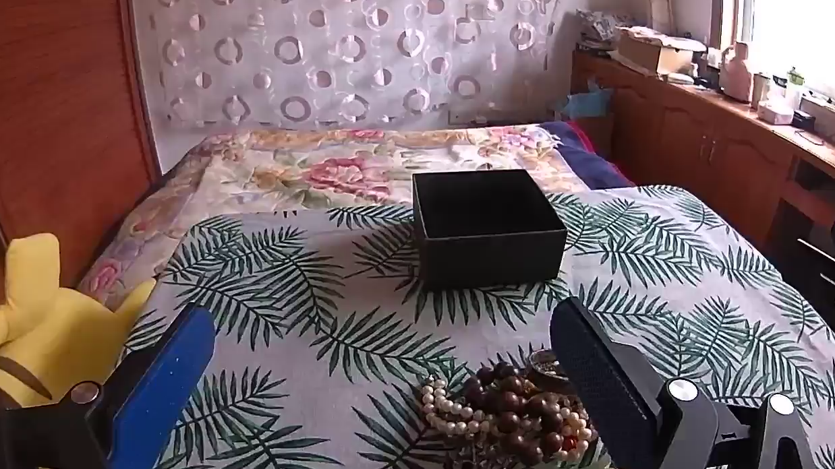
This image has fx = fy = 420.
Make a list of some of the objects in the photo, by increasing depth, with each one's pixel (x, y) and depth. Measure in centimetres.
- black box: [492, 227]; 45.0 cm
- wooden cabinet: [704, 144]; 124.6 cm
- floral bedspread: [254, 170]; 127.1 cm
- cardboard box: [653, 56]; 150.0 cm

